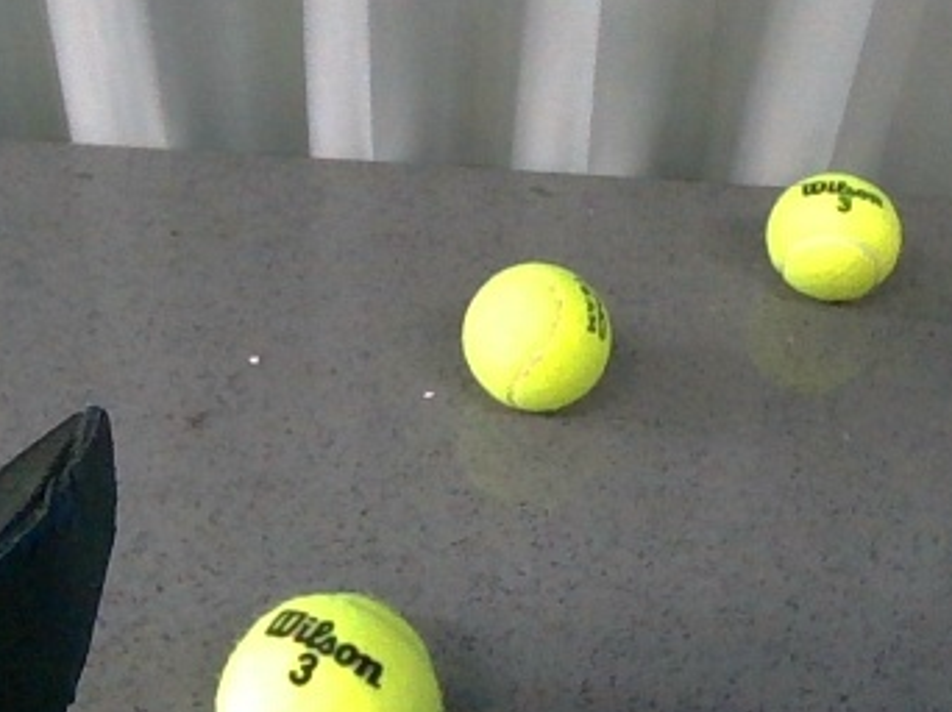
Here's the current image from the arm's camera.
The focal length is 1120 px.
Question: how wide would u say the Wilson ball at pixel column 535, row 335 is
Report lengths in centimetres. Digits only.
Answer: 6.6

